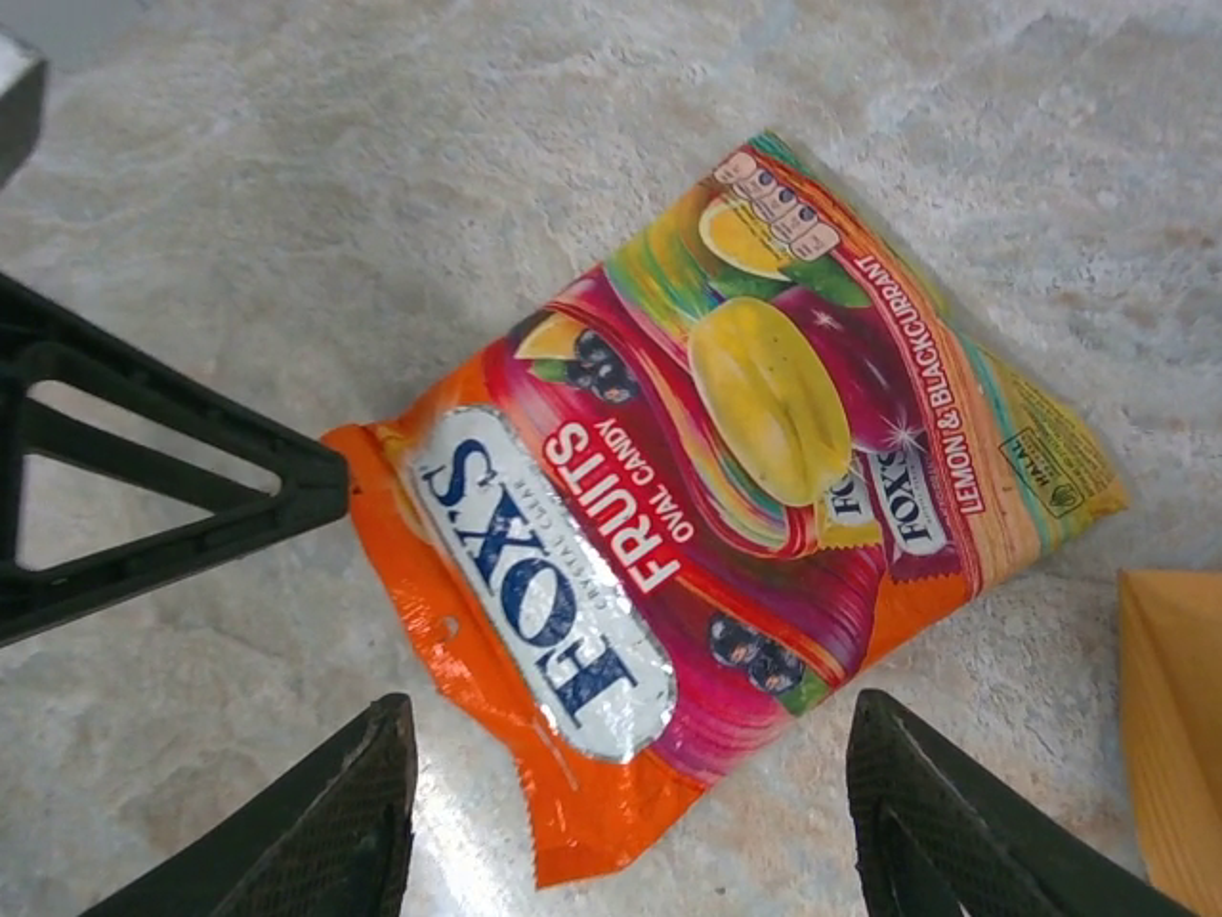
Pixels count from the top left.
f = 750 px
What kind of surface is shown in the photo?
A mottled grey and beige stone-like surface.
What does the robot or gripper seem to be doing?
It seems to be picking up or moving a packet by one corner.
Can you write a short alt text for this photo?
A bag of Fox's fruit candy lies on a stone-like surface beside black gripper parts.
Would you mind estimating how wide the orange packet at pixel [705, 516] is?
156 mm
